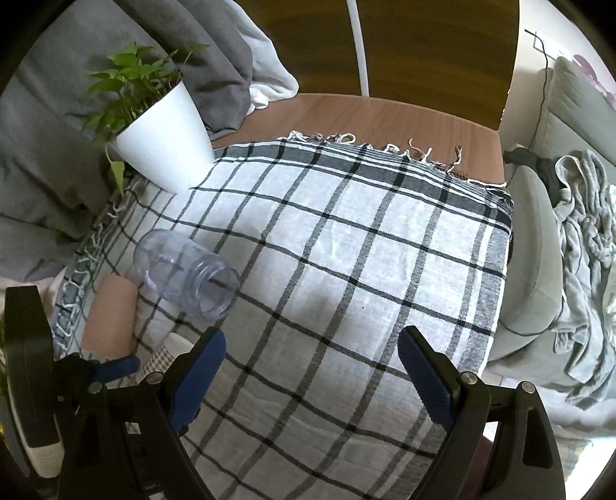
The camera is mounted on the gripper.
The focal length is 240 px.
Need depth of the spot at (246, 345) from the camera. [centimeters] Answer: around 20.8 centimeters
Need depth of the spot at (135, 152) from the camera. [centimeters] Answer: around 22.5 centimeters
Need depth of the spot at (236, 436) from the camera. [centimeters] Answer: around 17.1 centimeters
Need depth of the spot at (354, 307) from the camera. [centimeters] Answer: around 20.3 centimeters
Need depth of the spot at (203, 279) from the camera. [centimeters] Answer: around 18.3 centimeters
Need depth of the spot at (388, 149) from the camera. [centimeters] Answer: around 26.9 centimeters
